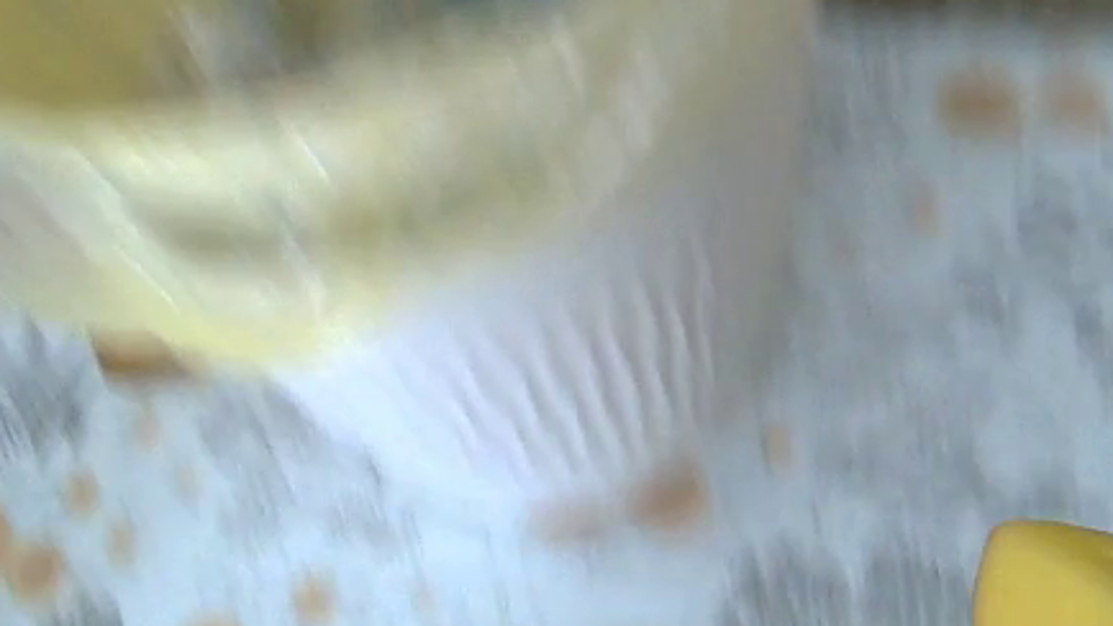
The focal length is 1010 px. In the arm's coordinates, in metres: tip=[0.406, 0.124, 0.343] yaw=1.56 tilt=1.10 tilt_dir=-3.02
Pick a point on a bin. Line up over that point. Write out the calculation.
Bin: pixel (491, 234)
Where the gripper would land: below the image
Offset right in the image ~ -0.014 m
Offset up in the image ~ 0.093 m
Image right, in the arm's axes = (cos(yaw), sin(yaw)) = (cos(1.56), sin(1.56)) = (0.011, 1.000)
Image up, in the arm's axes = (-sin(yaw), cos(yaw)) = (-1.000, 0.011)
Move = offset right * image right + offset up * image up = -0.014 * (0.011, 1.000) + 0.093 * (-1.000, 0.011) = (-0.093, -0.013) m
Goal = tip + move = (0.406, 0.124) + (-0.093, -0.013) = (0.313, 0.111) m
Distance to move = sqrt((-0.093)**2 + (-0.013)**2) = 0.094 m
Lined up already (within 0.02 m)? 0.094 >= 0.02, so no
